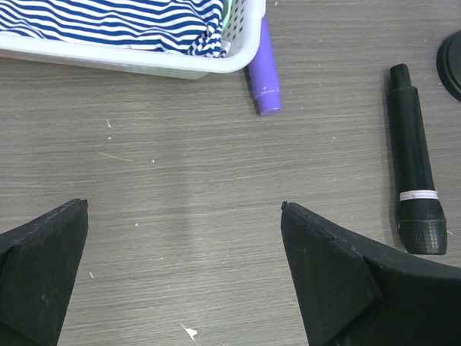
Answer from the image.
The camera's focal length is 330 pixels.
[request] distance gripper fingertips→the purple microphone at pixel (263, 73) (mm)?
[reply] roughly 275 millimeters
[request] Euclidean distance, fingertips → the black microphone at pixel (419, 211) (mm)?
[reply] roughly 335 millimeters
